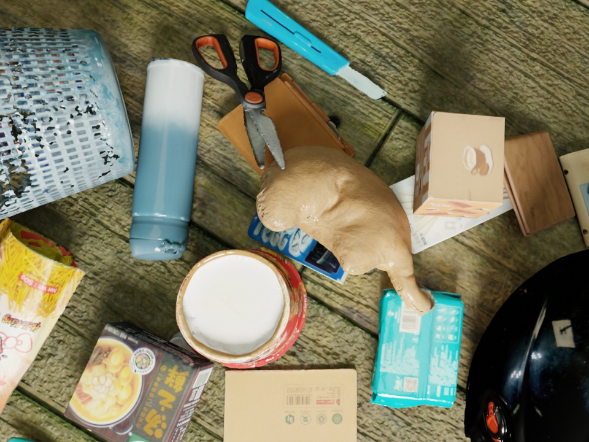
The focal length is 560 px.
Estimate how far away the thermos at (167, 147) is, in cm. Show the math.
Opposite edges: (175, 58), (155, 260)
Real size parallel to the image plane ~ 22.5 cm
Size in pixels = sqrt((175 - 155)**2 + (260 - 58)**2) = 203 px
Depth = focal length * real size / size in pixels = 560 * 22.5 / 203 = 62.1 cm
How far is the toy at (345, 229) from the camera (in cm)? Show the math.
Opposite edges: (255, 200), (433, 301)
Real size parallel to the image plane ~ 21.5 cm
Size in pixels = sqrt((433 - 255)**2 + (301 - 200)**2) = 205 px
Depth = focal length * real size / size in pixels = 560 * 21.5 / 205 = 58.7 cm
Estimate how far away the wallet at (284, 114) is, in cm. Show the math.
Opposite edges: (282, 73), (351, 156)
Real size parallel to the image plane ~ 12.6 cm
Size in pixels = sqrt((351 - 282)**2 + (156 - 73)**2) = 108 px
Depth = focal length * real size / size in pixels = 560 * 12.6 / 108 = 65.3 cm
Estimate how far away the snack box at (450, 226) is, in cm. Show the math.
Opposite edges: (411, 244), (510, 200)
Real size parallel to the image plane ~ 12.8 cm
Size in pixels = sqrt((510 - 411)**2 + (244 - 200)**2) = 108 px
Depth = focal length * real size / size in pixels = 560 * 12.8 / 108 = 66.4 cm
